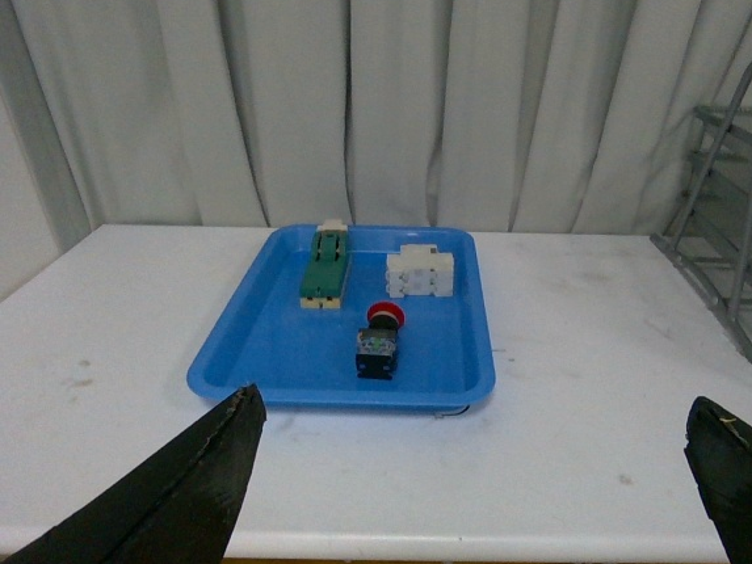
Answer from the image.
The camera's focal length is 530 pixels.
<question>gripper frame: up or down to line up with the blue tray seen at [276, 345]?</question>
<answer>down</answer>
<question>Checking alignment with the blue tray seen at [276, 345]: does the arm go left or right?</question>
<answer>left</answer>
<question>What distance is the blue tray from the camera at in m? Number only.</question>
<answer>0.522</answer>
